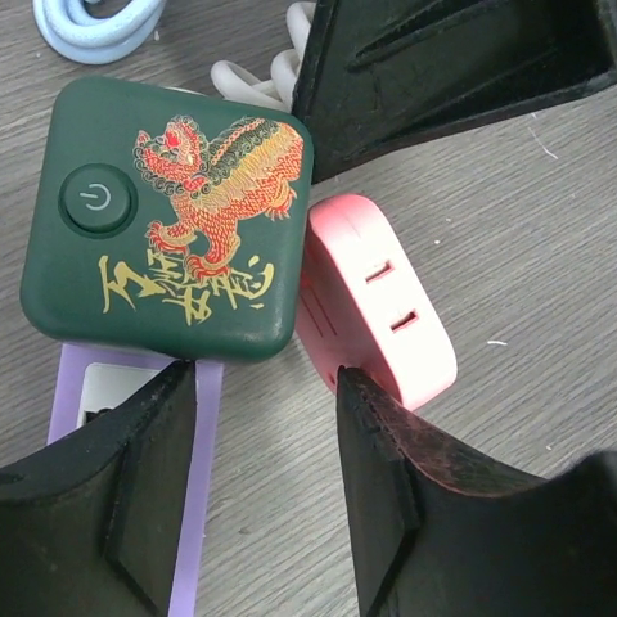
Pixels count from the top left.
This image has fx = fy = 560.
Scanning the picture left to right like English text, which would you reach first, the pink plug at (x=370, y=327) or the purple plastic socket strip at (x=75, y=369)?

The purple plastic socket strip.

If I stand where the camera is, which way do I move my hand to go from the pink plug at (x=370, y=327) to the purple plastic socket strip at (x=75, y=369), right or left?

Left.

